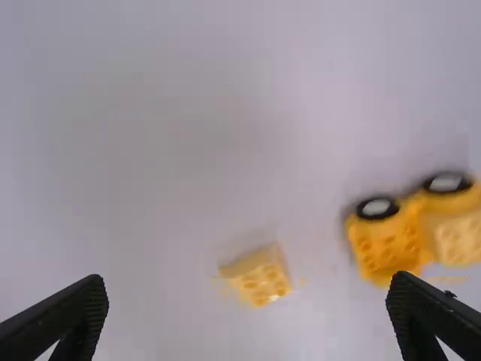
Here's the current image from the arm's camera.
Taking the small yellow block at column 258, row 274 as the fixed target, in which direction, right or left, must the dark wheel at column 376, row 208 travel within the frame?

left

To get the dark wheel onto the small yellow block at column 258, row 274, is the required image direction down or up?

down

